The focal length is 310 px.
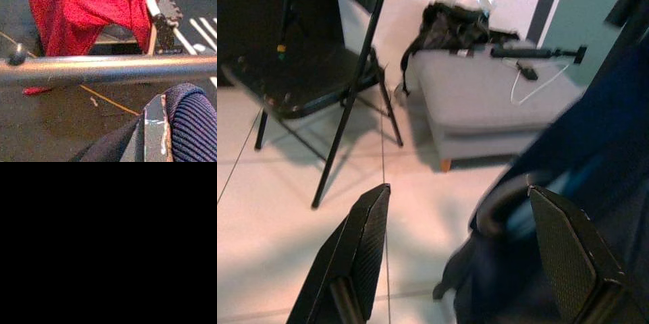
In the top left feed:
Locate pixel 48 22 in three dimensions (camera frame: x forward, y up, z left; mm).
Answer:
(1202, 225, 226)

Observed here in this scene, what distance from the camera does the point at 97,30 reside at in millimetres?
1127

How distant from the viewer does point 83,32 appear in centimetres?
110.2

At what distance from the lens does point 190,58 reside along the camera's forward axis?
0.227 metres

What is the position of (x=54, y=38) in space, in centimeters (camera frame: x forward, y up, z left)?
(112.7, 15.3, 19.2)

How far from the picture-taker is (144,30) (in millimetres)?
1193

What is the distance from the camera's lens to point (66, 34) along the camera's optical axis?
3.560 feet

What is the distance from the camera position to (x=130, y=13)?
118.2 centimetres

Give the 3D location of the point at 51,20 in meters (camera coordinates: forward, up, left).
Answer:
(1.177, 0.229, 0.211)

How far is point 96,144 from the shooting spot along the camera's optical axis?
110 mm

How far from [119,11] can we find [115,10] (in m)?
0.016

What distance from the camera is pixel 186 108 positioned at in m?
0.084

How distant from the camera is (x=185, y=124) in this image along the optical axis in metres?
0.081
